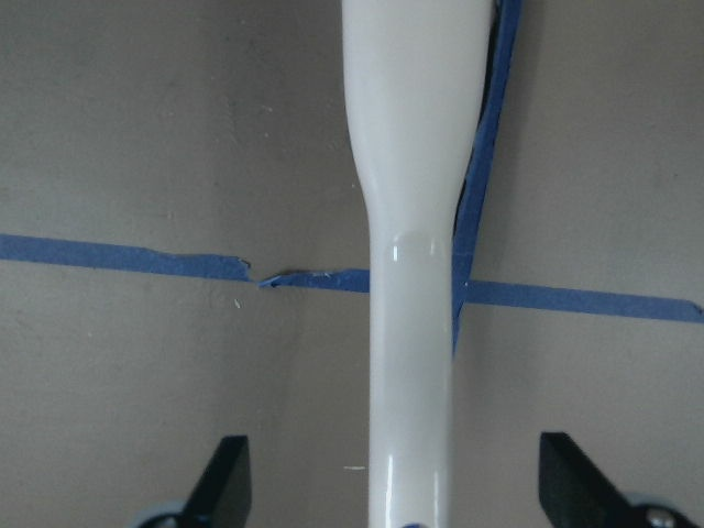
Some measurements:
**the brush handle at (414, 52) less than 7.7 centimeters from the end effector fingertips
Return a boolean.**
False

